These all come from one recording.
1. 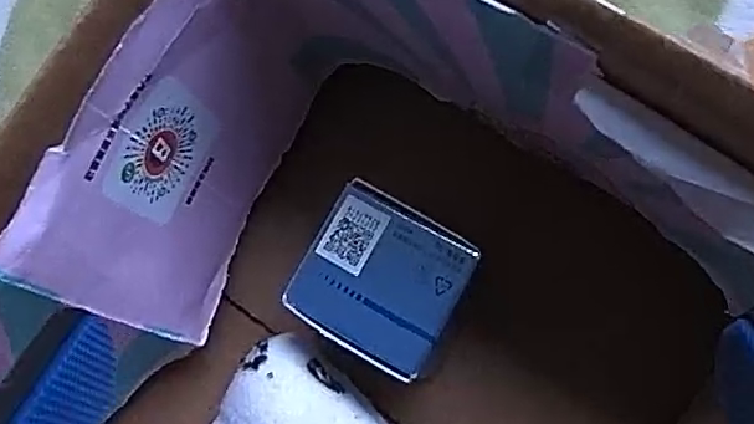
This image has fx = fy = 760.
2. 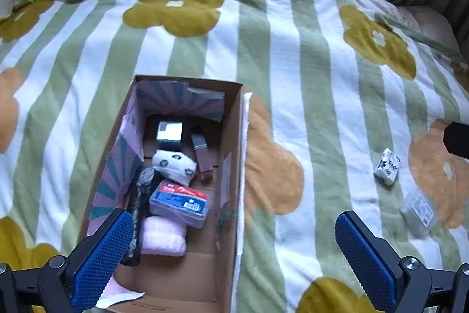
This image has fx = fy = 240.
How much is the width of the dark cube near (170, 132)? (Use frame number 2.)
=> about 40 millimetres
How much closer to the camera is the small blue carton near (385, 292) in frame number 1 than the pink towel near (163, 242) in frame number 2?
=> 111 millimetres
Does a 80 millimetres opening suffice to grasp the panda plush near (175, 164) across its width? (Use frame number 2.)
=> yes
